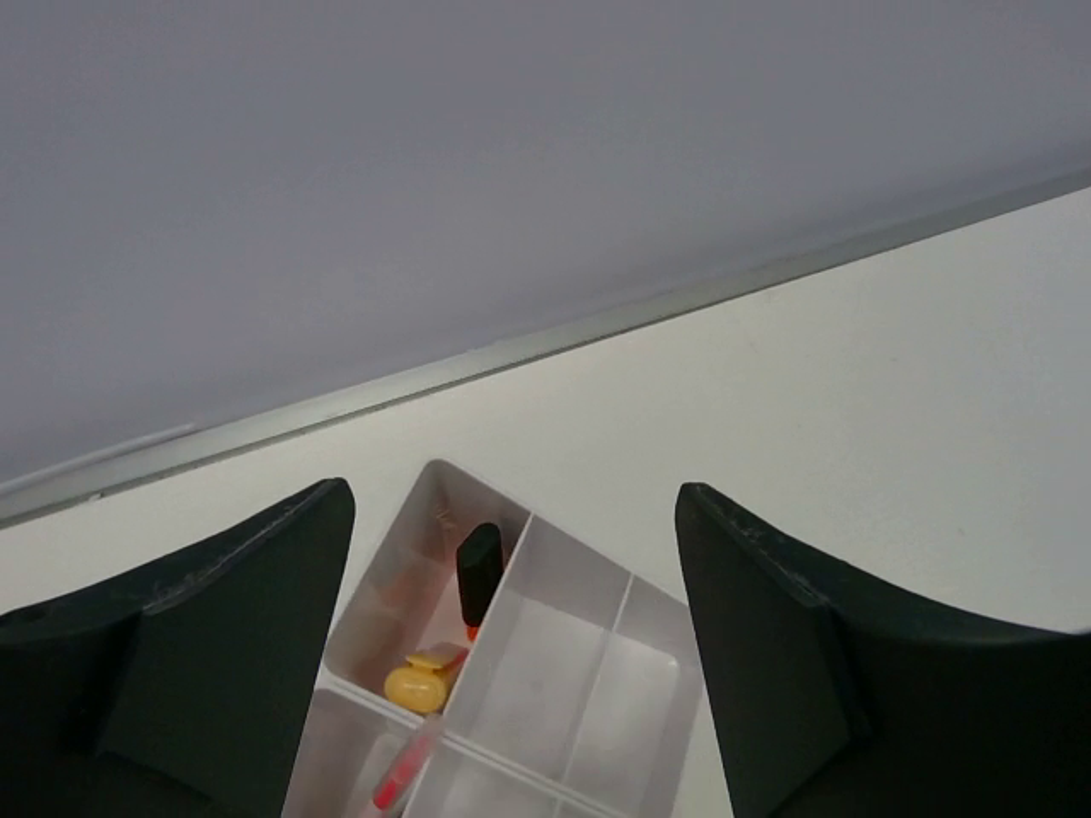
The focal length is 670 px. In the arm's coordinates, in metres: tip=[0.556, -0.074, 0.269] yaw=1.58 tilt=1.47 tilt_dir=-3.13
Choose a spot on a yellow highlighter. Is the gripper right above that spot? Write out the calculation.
Yellow highlighter: pixel (418, 685)
Spot straight below the gripper: (511, 706)
Error right in the image ≈ -0.034 m
Error up in the image ≈ -0.014 m, ignoring height (the point only appears above the landing spot because of the viewpoint)
Image right, in the arm's axes = (cos(yaw), sin(yaw)) = (cos(1.58), sin(1.58)) = (-0.009, 1.000)
Image up, in the arm's axes = (-sin(yaw), cos(yaw)) = (-1.000, -0.009)
Move = error right · image right + error up · image up = -0.034 · (-0.009, 1.000) + (-0.014) · (-1.000, -0.009) = (0.014, -0.034) m
New position = tip + move = (0.556, -0.074) + (0.014, -0.034) = (0.570, -0.108) m
Distance to move = √(0.014² + (-0.034)²) = 0.037 m
Lined up (within 0.02 m)? 0.037 ≥ 0.02, so no
